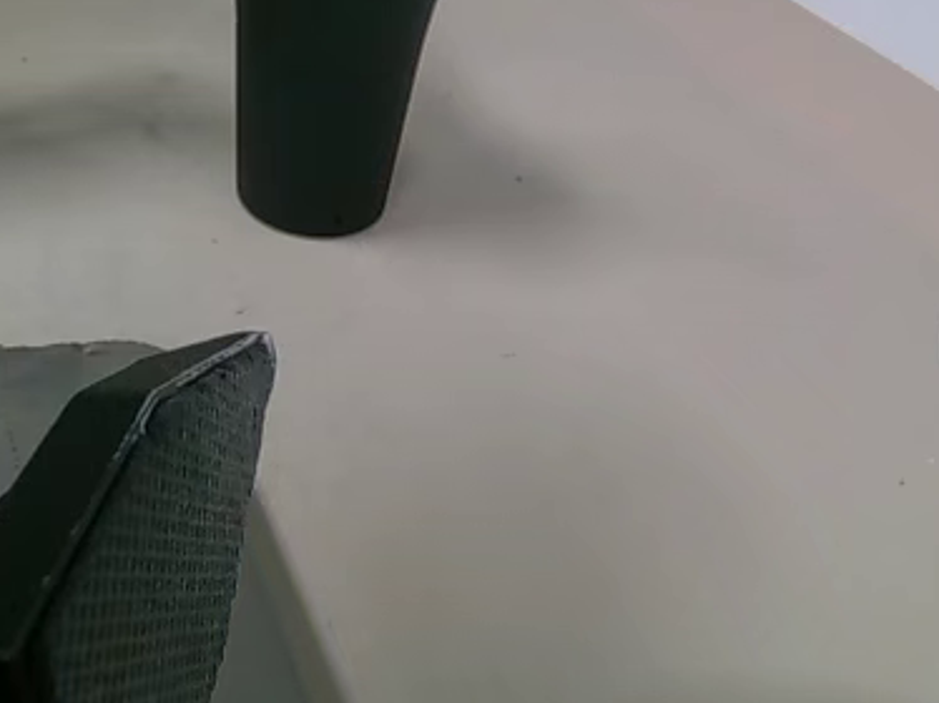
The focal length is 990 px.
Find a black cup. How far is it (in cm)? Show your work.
Location: (295, 129)
Edge pixels: (237, 60), (420, 52)
Apparent size = √((420 - 237)² + (60 - 52)²) = 183 px
Actual size ≈ 6.1 cm
Depth = focal length × actual size / apparent size = 990 × 6.1 / 183 = 33.0 cm
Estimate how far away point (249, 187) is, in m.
0.351
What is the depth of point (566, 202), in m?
0.411
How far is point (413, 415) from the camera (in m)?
0.296
